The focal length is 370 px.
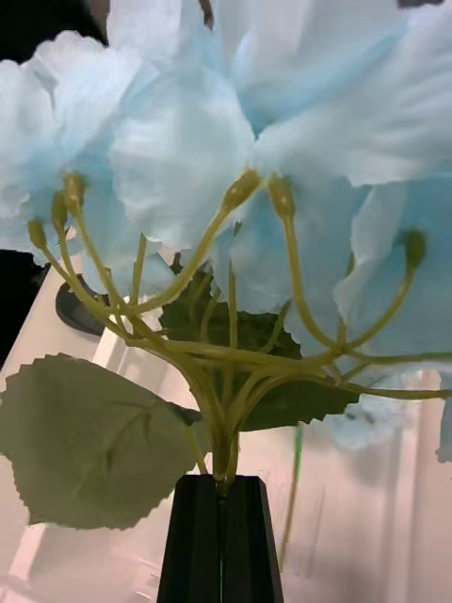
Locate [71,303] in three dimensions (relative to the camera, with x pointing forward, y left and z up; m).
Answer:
(0.479, 0.198, -0.003)

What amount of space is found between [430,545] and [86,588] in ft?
0.915

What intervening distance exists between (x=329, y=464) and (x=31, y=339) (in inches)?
15.26

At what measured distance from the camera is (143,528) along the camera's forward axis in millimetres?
350

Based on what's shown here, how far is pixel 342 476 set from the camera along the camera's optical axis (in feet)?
1.101

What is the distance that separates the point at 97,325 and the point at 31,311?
11.4 centimetres

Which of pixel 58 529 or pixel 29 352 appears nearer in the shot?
pixel 58 529

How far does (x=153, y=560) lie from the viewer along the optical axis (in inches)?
13.24

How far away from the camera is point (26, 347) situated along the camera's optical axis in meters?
0.474

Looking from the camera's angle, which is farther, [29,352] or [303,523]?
[29,352]

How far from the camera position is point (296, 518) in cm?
32.9

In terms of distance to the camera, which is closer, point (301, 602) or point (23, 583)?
point (23, 583)

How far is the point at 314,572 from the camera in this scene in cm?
31.0

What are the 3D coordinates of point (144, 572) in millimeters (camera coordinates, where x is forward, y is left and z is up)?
(325, 71, -241)

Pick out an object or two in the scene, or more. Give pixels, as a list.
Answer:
- blue flower stem [221, 443]

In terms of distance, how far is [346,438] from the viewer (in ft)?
1.131

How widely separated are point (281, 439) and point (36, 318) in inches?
13.85

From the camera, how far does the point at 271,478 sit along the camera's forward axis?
1.134ft
